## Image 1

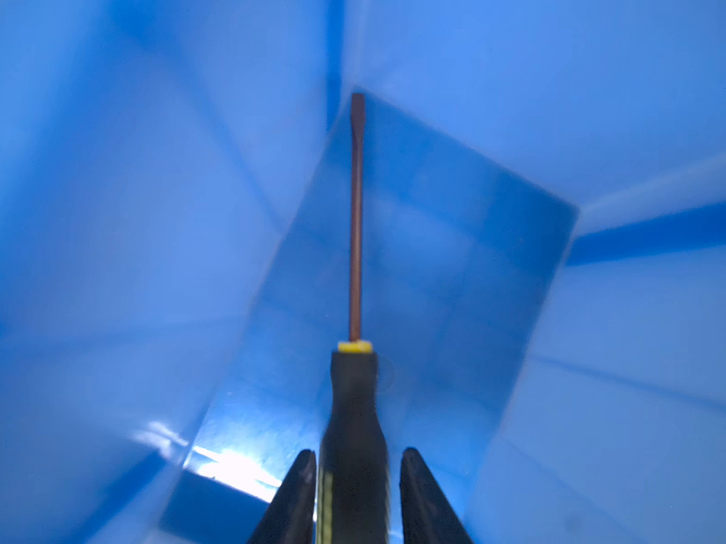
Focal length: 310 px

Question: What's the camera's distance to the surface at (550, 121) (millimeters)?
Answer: 104 mm

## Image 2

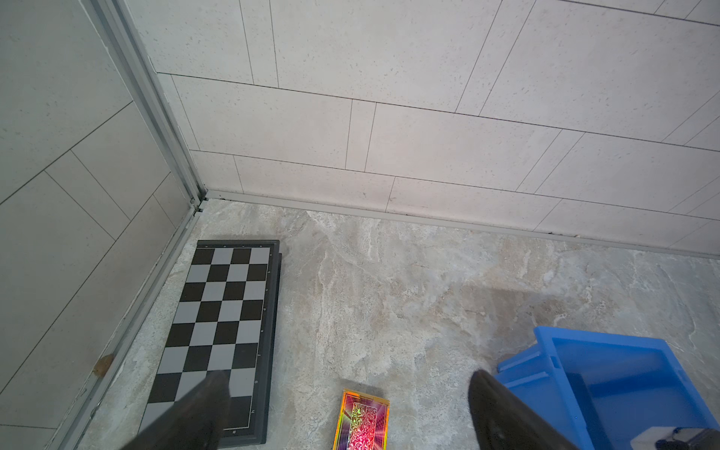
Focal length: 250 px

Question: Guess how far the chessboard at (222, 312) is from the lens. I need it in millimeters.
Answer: 329 mm

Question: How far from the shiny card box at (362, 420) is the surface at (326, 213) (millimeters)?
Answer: 316 mm

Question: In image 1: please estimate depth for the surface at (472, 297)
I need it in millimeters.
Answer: 140 mm

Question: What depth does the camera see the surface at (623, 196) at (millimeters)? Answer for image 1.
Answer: 125 mm

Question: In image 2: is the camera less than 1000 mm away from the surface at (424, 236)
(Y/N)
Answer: Y

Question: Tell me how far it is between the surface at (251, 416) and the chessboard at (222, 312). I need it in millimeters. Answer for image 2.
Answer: 122 mm

